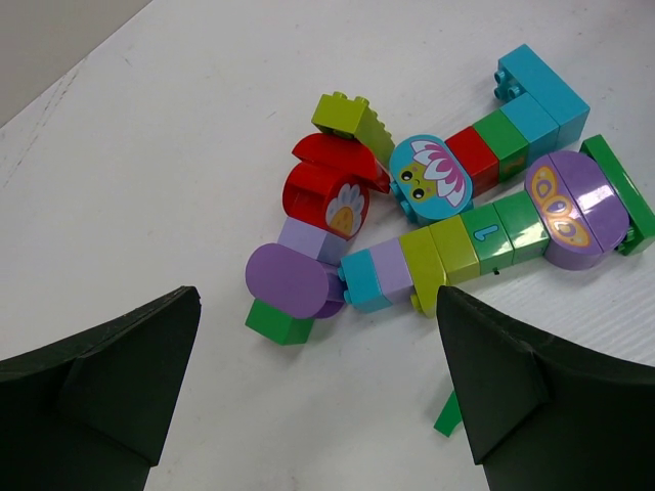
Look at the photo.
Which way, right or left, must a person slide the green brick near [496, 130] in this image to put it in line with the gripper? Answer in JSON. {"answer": "left"}
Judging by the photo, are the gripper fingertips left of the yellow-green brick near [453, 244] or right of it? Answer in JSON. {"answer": "left"}
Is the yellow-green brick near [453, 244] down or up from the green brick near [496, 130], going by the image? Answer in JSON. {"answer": "down"}
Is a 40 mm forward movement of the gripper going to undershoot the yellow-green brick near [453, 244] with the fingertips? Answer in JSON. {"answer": true}
